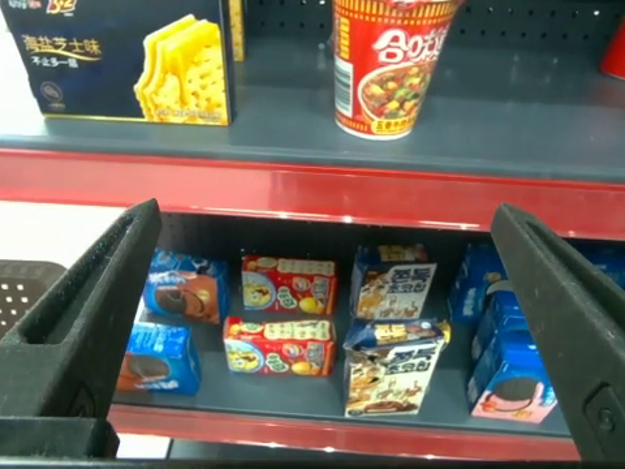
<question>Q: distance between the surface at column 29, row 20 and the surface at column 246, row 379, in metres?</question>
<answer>About 0.514m, straight-line.</answer>
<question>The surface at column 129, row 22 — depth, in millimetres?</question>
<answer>It's 301mm away.</answer>
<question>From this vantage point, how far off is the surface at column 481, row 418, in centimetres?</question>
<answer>61.4cm from the camera.</answer>
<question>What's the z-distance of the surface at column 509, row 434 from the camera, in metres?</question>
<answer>I'd say 0.602m.</answer>
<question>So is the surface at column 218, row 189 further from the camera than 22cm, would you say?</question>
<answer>Yes.</answer>
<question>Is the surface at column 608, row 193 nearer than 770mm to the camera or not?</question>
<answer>Yes.</answer>
